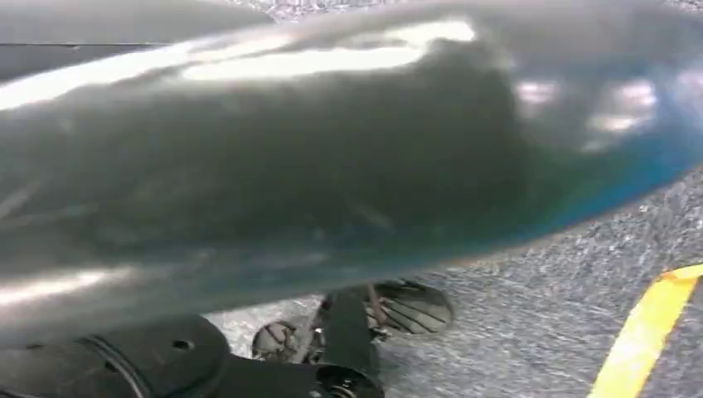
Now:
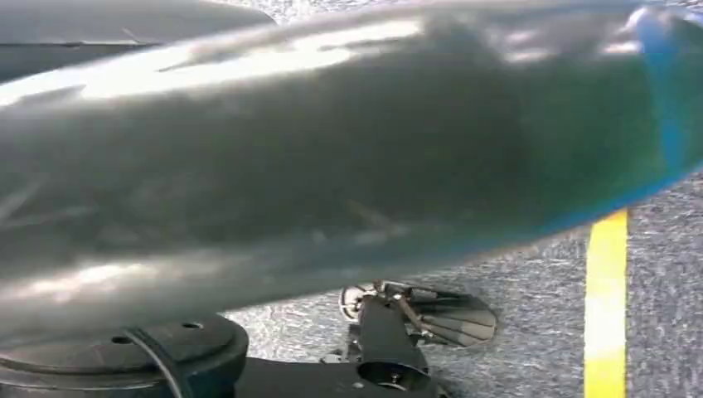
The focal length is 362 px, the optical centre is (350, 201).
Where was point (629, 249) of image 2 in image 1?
[681, 316]
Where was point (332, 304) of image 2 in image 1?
hidden
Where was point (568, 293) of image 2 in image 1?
[596, 341]
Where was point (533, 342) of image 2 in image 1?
[542, 378]
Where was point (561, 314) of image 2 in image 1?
[581, 360]
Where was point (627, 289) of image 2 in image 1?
[662, 354]
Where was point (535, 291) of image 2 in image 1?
[561, 332]
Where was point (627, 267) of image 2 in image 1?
[670, 333]
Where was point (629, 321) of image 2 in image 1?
[652, 384]
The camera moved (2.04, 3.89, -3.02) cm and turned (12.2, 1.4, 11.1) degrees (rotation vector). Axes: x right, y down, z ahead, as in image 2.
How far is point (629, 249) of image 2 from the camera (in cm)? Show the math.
Same point in image 1: (681, 316)
Lens distortion: small
Corrected for the turn = (681, 316) rotated by (-12.2, -1.4, -11.1) degrees = (713, 332)
Disparity in x = 713 - 629 = 84 px
Pixels from centre = 713 - 350 = 363 px
Depth = (focal length × move right - pixels from centre × move ahead) / disparity = (362 × 2.04 - 363 × (-3.02)) / 84 = (738.48 - (-1096.26)) / 84 = 1834.74 / 84 = 21.8 cm
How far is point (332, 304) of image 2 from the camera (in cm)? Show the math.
Same point in image 1: hidden, so can't triangulate
Depth by eye ≈ 23.7 cm
